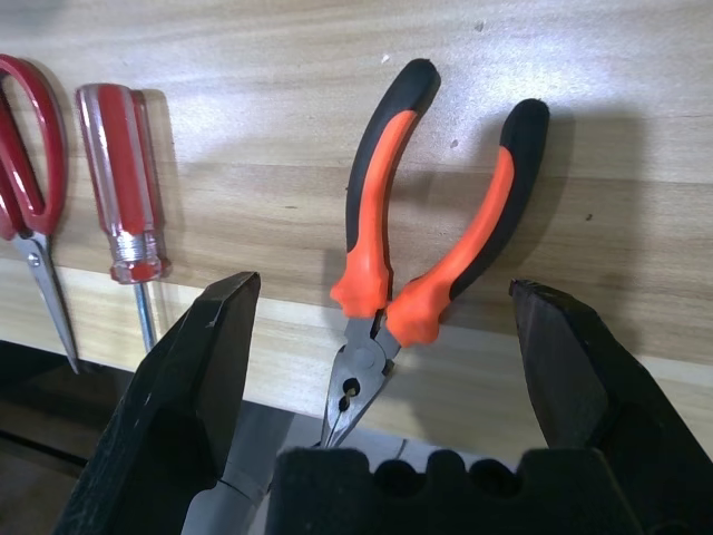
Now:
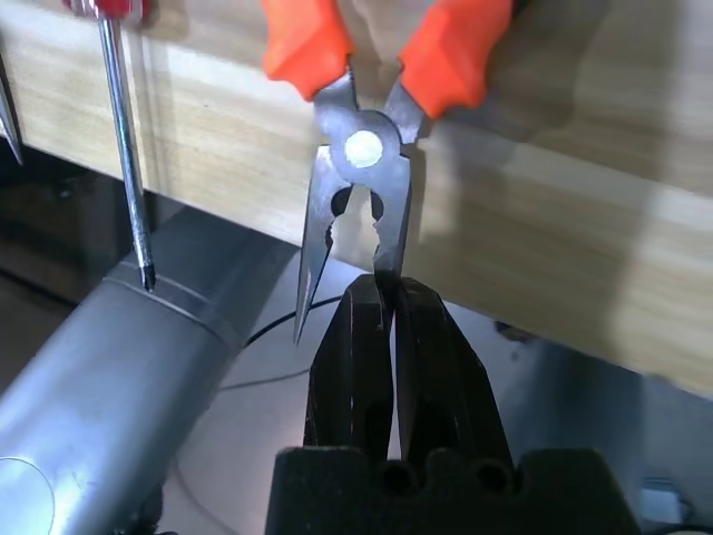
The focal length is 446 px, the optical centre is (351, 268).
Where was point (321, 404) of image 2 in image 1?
on the gripper
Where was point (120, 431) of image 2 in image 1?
out of view
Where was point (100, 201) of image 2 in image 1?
hidden
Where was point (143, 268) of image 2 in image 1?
hidden
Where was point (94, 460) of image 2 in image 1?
out of view
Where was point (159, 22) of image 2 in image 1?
[172, 273]
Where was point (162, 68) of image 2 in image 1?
[174, 299]
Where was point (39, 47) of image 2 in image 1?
[92, 294]
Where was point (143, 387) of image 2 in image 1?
out of view
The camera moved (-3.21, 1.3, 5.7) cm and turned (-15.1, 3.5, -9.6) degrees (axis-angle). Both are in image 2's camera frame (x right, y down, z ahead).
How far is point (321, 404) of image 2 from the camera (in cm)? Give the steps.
Match in image 1: it moves with the camera, so can't triangulate
Depth ~ 8.7 cm
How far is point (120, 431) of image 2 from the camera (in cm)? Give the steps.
Match in image 1: out of view, so can't triangulate
Depth ~ 23.5 cm
